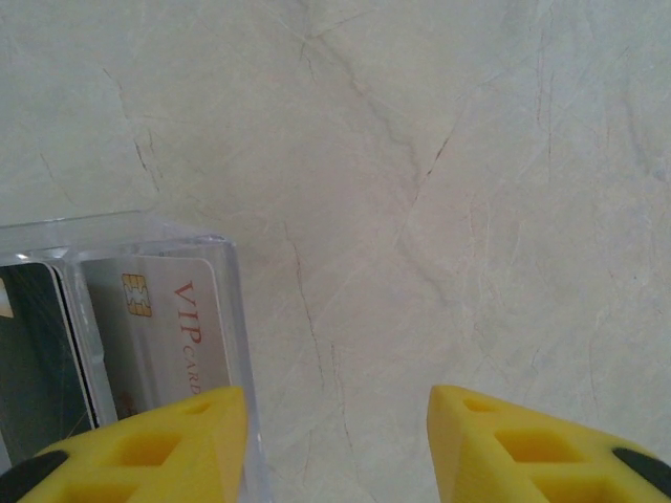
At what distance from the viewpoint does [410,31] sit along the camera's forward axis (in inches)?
6.16

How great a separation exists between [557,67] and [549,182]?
0.167 ft

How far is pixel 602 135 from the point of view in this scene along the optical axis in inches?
7.78

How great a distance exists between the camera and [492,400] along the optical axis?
81mm

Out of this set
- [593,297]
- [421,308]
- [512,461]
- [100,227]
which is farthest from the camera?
[593,297]

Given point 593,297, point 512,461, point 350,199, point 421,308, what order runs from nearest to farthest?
point 512,461 < point 350,199 < point 421,308 < point 593,297

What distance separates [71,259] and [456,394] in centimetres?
8.9

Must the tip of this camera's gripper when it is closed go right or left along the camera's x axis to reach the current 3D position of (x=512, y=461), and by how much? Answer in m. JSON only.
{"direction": "right", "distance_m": 0.025}

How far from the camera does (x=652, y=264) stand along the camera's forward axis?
22.8 cm

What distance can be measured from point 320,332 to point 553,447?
0.11 meters

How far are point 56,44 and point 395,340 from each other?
0.16 meters

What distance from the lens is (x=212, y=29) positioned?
135mm

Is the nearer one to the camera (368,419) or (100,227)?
(100,227)

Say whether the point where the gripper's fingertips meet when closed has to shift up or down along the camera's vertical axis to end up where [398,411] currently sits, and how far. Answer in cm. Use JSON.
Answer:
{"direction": "down", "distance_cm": 3.9}

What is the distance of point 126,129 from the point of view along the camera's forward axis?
132 millimetres

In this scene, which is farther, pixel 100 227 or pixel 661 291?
pixel 661 291

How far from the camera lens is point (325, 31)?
0.480 ft

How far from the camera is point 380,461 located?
0.634 ft

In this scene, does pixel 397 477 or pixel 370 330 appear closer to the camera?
pixel 370 330

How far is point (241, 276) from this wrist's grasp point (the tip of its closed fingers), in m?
0.07

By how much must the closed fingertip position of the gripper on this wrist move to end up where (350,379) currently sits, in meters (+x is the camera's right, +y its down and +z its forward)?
(0.007, 0.020, 0.086)

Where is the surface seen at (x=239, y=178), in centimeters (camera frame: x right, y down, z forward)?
(-3.2, -2.7, 14.7)

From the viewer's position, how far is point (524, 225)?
193 millimetres

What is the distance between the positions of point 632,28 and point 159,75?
21.0 cm

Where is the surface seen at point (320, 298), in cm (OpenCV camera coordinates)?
(-0.4, 1.8, 16.6)

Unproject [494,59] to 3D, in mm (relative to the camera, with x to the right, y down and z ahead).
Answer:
(68, -81, 170)

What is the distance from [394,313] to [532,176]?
9.0cm
